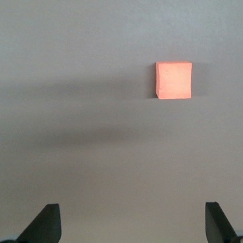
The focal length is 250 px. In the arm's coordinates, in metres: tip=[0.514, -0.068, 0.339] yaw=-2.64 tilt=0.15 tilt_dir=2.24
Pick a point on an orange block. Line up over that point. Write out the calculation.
Orange block: pixel (173, 79)
Going straight down, the gripper lands at: (137, 103)
Offset right in the image ≈ 0.066 m
Offset up in the image ≈ 0.050 m
Image right, in the arm's axes = (cos(yaw), sin(yaw)) = (cos(-2.64), sin(-2.64)) = (-0.877, -0.481)
Image up, in the arm's axes = (-sin(yaw), cos(yaw)) = (0.481, -0.877)
Move = offset right × image right + offset up × image up = 0.066 × (-0.877, -0.481) + 0.050 × (0.481, -0.877) = (-0.034, -0.076) m
Goal = tip + move = (0.514, -0.068) + (-0.034, -0.076) = (0.480, -0.144) m
Length of the move = √((-0.034)² + (-0.076)²) = 0.083 m
Lined up before the move (within 0.02 m)? 0.083 ≥ 0.02, so no
